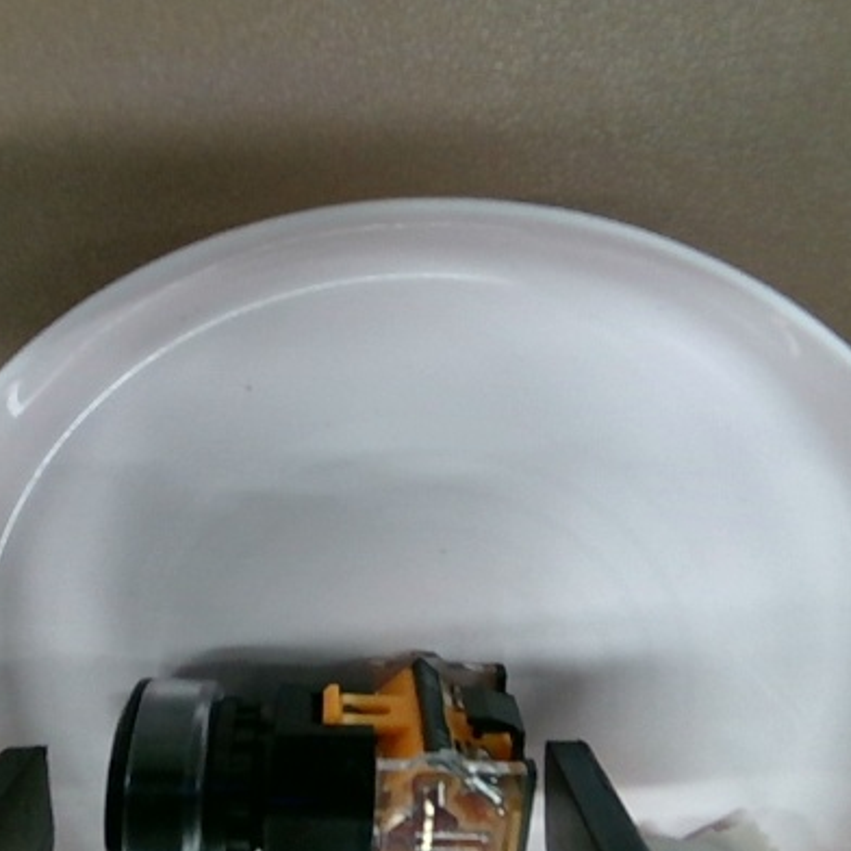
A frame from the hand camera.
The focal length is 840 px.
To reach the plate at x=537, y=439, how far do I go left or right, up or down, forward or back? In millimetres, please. Go 41 mm right, 65 mm up and 21 mm back.
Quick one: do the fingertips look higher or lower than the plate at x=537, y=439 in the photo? The fingertips are lower in the photo.
